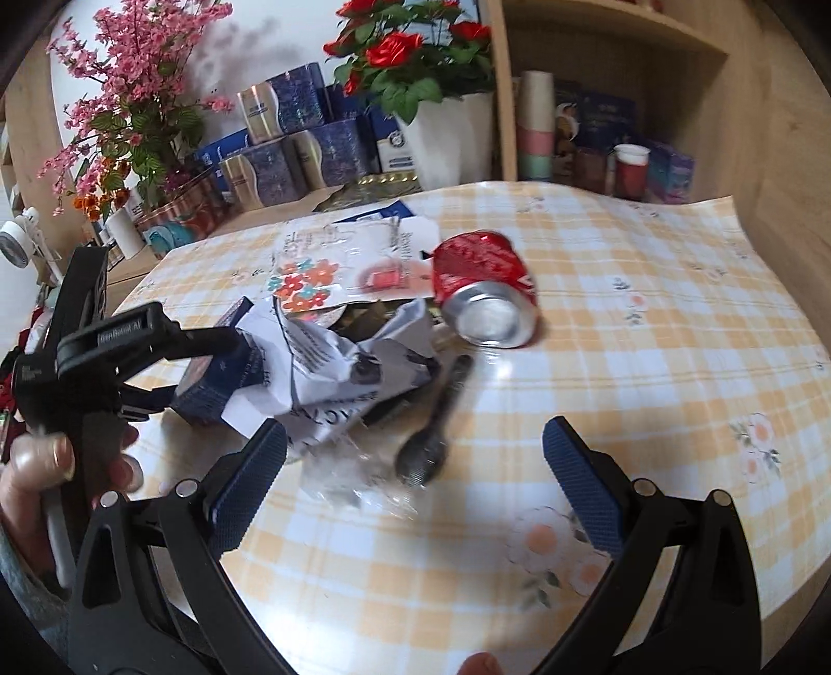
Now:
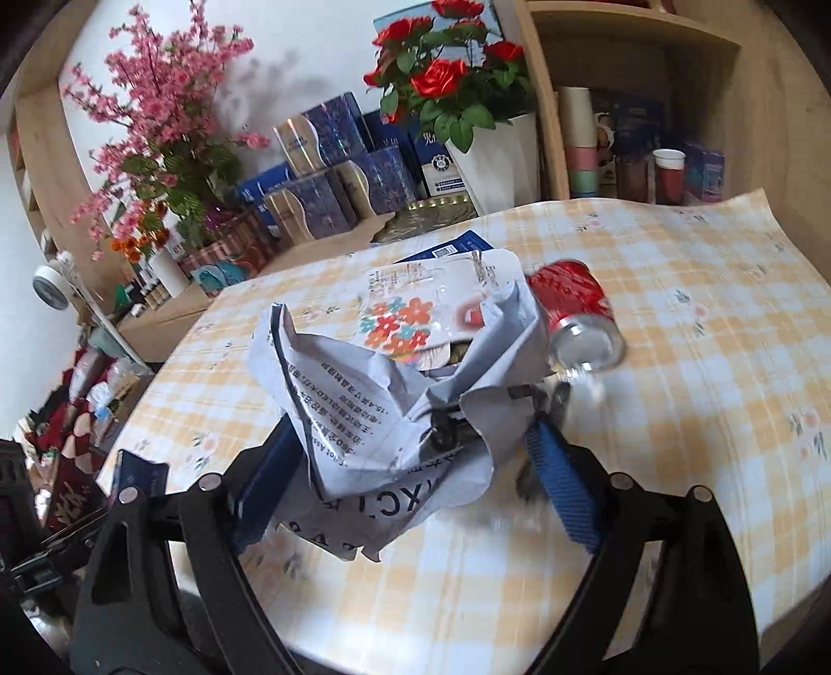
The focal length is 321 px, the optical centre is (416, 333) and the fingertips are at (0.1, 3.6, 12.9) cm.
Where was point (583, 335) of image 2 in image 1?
[488, 308]
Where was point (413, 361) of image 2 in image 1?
[309, 320]
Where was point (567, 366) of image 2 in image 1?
[466, 339]
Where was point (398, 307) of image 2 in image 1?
[306, 268]
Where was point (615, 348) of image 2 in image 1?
[526, 326]
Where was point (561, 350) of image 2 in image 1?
[460, 320]
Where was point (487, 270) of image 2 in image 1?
[402, 237]
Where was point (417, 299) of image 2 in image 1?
[326, 261]
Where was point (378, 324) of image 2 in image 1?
[284, 283]
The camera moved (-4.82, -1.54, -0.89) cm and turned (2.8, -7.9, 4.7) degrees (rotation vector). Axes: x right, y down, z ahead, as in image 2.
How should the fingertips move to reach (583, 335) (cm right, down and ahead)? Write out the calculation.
Same point in image 1: (488, 308)
Lens distortion: too large to triangulate
Depth by eye ~ 20.7 cm
Right of the camera ~ 11.9 cm
Down from the camera ~ 0.2 cm
From the fingertips = (right, down, depth) - fingertips = (11.9, 0.2, 20.7) - (0.1, 3.6, 12.9) = (11.8, -3.4, 7.8) cm
Between the fingers? no
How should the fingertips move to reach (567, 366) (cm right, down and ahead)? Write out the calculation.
Same point in image 1: (466, 339)
Lens distortion: too large to triangulate
Depth by eye ~ 23.2 cm
Right of the camera ~ 11.9 cm
Down from the camera ~ 2.6 cm
From the fingertips = (right, down, depth) - fingertips = (11.9, 2.6, 23.2) - (0.1, 3.6, 12.9) = (11.8, -1.0, 10.3) cm
Between the fingers? no
